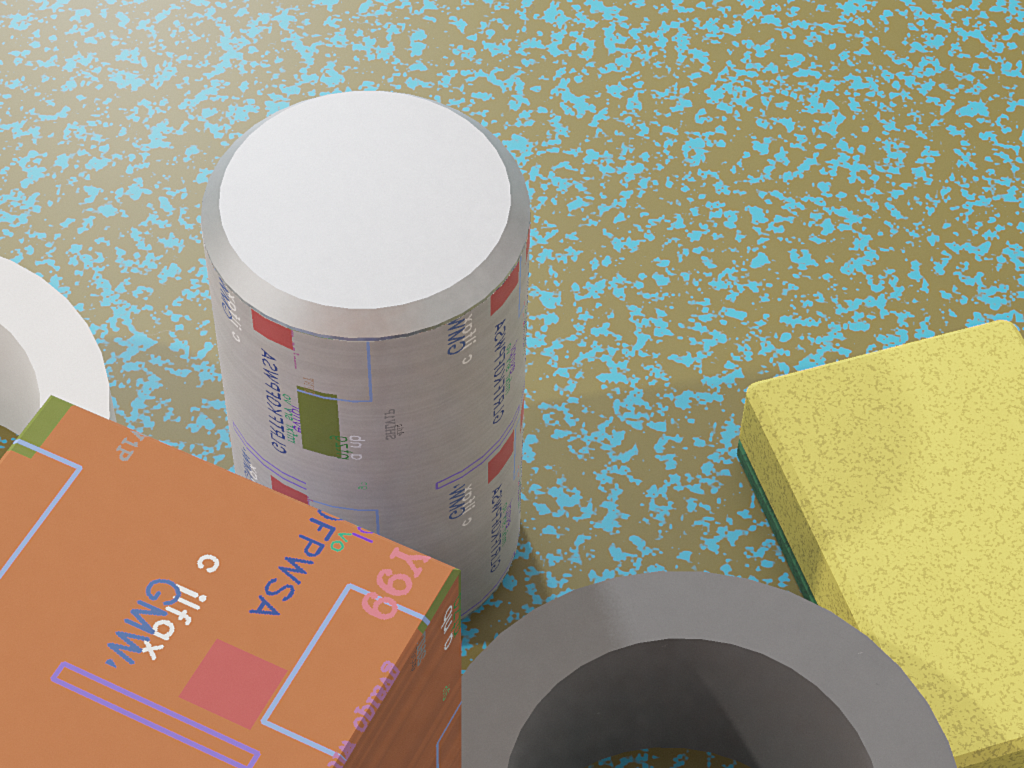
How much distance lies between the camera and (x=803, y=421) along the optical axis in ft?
1.779

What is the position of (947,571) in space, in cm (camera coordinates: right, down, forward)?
(9.8, 4.2, 51.7)

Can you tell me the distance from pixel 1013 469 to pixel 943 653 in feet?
0.178

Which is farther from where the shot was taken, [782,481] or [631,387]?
[631,387]

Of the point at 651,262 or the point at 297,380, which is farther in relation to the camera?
the point at 651,262

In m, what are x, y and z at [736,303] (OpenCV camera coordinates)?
(0.059, -0.021, 0.600)

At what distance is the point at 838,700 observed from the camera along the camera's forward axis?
1.555 feet

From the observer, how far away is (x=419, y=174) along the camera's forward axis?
18.14 inches

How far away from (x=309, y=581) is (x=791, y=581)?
28.3cm

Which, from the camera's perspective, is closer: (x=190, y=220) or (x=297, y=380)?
(x=297, y=380)

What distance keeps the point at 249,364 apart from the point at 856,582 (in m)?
0.149

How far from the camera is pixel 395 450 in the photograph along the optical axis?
0.471 meters

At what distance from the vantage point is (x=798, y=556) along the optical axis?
540mm

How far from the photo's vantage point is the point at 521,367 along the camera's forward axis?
0.488m

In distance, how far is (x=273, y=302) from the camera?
44.3 centimetres

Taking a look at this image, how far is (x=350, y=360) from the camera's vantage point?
446mm

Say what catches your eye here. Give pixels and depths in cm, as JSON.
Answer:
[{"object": "can", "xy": [378, 321], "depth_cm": 44.0}]

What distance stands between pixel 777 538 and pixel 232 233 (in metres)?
0.170
